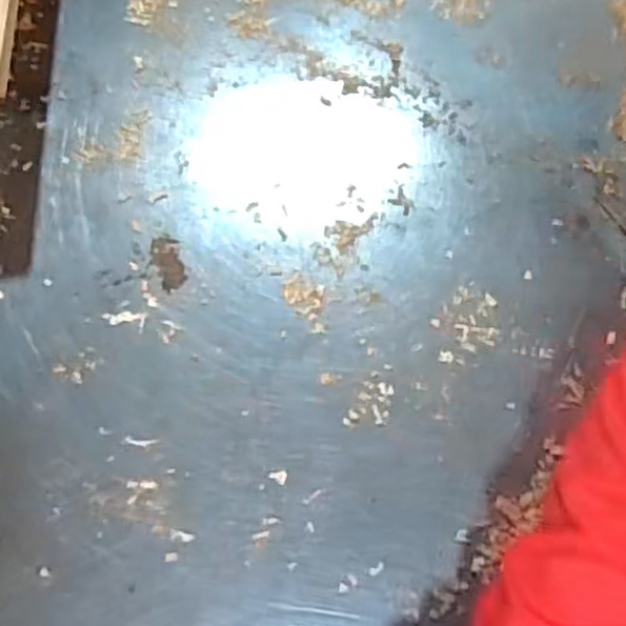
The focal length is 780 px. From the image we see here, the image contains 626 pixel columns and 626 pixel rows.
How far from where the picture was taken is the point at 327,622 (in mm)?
465

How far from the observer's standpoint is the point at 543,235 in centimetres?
52.9

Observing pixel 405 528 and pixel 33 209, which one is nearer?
pixel 405 528

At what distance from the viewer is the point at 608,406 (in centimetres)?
36.6

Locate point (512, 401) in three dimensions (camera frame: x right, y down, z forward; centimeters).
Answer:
(12.3, 5.1, 49.7)

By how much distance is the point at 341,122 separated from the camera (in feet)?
1.87

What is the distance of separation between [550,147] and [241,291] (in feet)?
0.80

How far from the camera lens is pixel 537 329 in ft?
1.68

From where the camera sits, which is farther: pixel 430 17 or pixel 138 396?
pixel 430 17

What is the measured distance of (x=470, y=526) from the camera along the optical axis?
47.4 centimetres

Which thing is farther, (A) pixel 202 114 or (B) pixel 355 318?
(A) pixel 202 114

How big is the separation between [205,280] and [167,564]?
17.2 centimetres

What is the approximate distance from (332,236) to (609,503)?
0.26 m

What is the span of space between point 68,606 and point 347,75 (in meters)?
0.40

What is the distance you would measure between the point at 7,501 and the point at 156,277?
0.16 metres

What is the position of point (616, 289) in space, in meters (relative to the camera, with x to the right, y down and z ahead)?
(0.199, -0.017, 0.517)

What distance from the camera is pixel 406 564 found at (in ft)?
1.55

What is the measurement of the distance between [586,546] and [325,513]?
0.573ft

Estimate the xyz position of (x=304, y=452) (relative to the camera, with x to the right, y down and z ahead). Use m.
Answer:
(-0.005, 0.081, 0.493)

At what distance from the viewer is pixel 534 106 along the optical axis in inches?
22.27

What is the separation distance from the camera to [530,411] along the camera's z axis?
494 mm
